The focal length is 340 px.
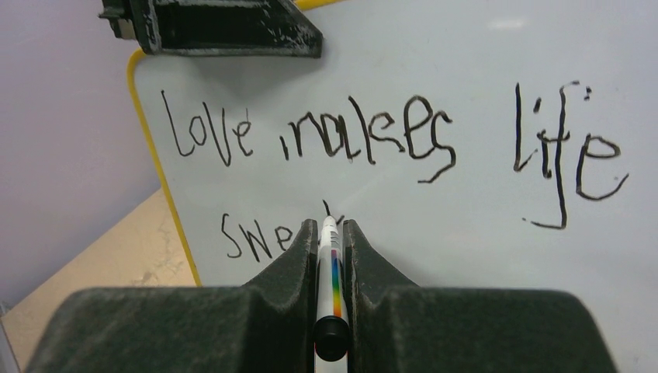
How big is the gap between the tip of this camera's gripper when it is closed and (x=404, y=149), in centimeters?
7.3

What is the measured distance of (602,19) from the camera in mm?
134

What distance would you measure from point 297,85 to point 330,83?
0.071 ft

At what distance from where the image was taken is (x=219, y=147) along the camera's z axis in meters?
0.238

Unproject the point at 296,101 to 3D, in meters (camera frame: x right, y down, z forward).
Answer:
(-0.024, -0.053, 0.201)

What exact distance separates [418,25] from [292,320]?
15.0 cm

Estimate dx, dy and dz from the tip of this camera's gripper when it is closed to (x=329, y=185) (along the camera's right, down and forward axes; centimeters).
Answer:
(-0.2, -3.0, 6.5)

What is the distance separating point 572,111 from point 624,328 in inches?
4.69

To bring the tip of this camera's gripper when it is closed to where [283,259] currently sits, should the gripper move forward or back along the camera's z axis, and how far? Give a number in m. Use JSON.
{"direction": "back", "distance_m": 0.048}

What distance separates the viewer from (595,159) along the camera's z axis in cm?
15.2

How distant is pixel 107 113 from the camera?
567 millimetres

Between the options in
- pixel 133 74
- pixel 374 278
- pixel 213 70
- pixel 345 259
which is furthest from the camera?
pixel 133 74

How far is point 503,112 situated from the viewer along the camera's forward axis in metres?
0.160

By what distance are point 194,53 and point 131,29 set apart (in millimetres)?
29

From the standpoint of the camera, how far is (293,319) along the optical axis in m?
0.063

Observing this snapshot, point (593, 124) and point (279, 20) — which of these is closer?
point (593, 124)

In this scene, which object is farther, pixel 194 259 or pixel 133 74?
pixel 194 259

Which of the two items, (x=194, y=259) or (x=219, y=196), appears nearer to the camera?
(x=219, y=196)

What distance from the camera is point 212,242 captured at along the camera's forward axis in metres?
0.277

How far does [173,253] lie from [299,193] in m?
0.350

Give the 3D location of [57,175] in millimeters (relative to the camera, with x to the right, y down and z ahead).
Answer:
(-445, -25, 532)

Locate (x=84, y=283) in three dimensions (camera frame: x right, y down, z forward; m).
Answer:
(-0.375, 0.138, 0.499)

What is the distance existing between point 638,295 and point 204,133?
270mm

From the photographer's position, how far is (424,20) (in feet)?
0.521

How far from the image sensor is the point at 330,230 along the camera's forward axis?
155 millimetres

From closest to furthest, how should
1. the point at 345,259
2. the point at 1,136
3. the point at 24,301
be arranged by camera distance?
the point at 345,259 → the point at 1,136 → the point at 24,301

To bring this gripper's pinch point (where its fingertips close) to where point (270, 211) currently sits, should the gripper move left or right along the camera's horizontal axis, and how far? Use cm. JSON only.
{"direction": "left", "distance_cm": 4.4}
